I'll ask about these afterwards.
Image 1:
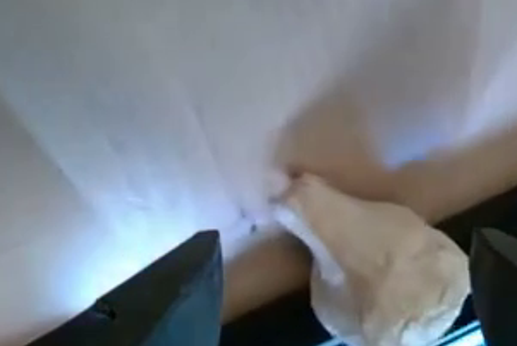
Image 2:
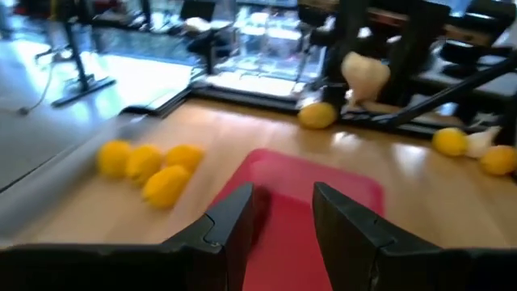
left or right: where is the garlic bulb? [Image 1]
right
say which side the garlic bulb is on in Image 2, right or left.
right
